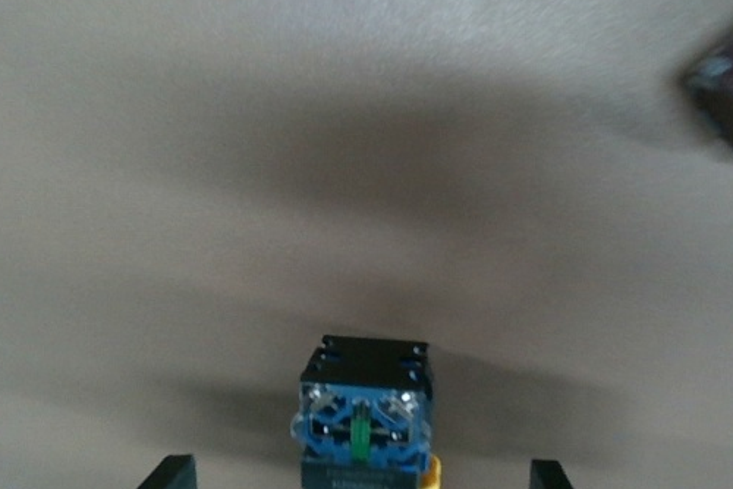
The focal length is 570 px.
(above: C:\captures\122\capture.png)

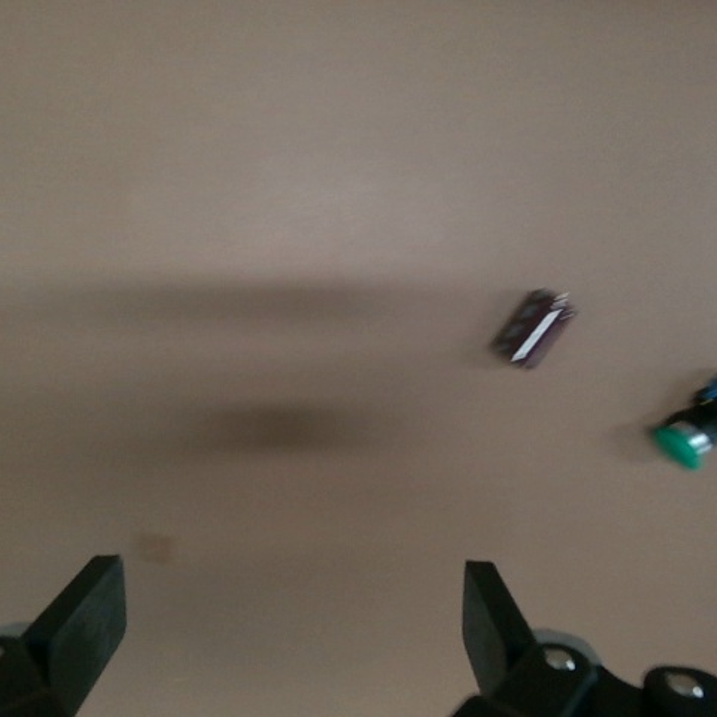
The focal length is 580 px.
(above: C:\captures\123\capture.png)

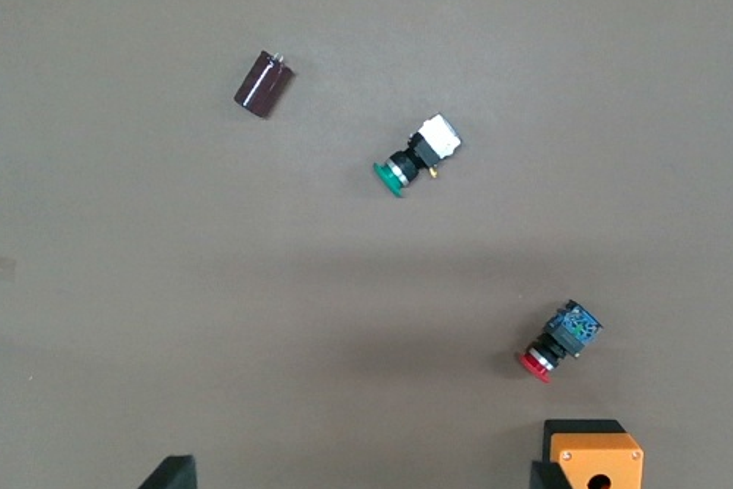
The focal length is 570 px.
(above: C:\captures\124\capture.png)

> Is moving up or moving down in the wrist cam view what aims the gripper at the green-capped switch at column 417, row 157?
up
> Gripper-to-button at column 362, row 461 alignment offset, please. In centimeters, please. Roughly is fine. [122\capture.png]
0 to the left, 1 up
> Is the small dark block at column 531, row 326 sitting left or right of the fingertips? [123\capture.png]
right
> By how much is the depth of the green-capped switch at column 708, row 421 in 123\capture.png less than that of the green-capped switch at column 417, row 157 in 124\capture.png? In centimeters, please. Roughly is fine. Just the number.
10
